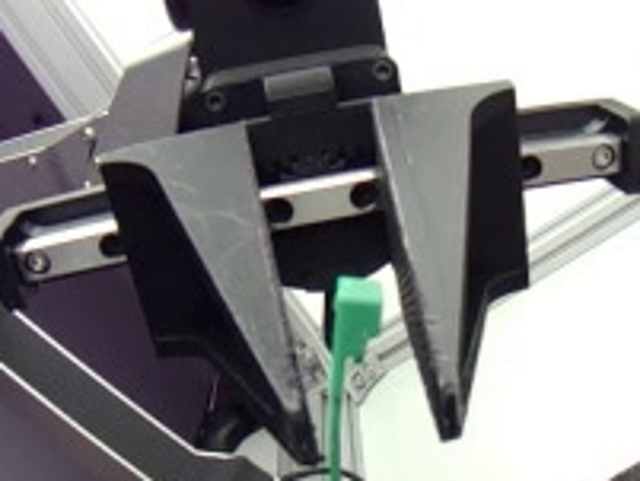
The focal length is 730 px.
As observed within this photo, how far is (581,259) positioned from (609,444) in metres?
0.301

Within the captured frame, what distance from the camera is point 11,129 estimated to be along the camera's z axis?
2.701 metres

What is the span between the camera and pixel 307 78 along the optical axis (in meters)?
0.167

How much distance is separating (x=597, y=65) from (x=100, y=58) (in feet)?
1.746

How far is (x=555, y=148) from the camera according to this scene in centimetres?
16.6

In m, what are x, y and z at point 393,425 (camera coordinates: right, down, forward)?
(0.074, 0.186, 0.711)

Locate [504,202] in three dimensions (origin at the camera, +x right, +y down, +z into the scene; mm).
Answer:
(41, -9, 159)

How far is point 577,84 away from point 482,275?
672mm

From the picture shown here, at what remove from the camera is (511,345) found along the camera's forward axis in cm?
70.5

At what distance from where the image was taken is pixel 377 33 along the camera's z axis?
17.6 centimetres

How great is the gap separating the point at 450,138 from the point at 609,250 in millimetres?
674

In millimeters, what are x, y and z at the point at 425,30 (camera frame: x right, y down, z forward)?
(109, -224, 740)

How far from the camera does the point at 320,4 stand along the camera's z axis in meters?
0.173

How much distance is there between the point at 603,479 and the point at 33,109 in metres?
2.681

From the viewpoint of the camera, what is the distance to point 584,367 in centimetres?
60.4

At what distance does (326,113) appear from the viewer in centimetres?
16.8

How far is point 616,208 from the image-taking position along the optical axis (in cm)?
76.2
